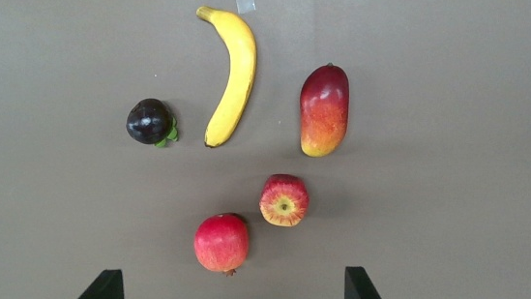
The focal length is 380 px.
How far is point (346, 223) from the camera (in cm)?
54.8
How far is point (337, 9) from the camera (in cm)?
49.6
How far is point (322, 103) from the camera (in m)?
0.465
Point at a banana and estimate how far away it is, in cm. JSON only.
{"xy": [236, 34], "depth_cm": 48.4}
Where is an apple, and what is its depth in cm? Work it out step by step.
Position in the image: (283, 202)
Edge pixels: (261, 194), (307, 206)
Apparent size = sqrt((307 - 261)**2 + (206 - 194)**2) = 48 px
Real size ~ 6.2 cm
Depth = focal length * real size / apparent size = 380 * 6.2 / 48 = 49.1 cm
